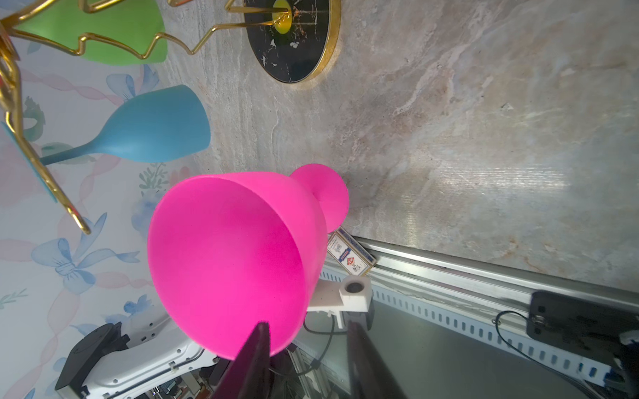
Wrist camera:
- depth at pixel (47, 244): 0.50 m
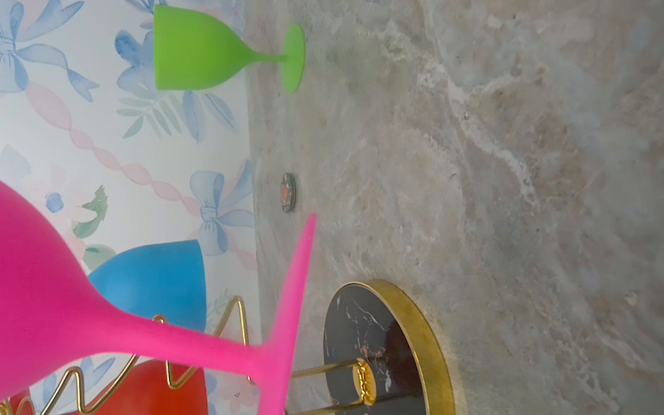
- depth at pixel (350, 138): 0.38 m
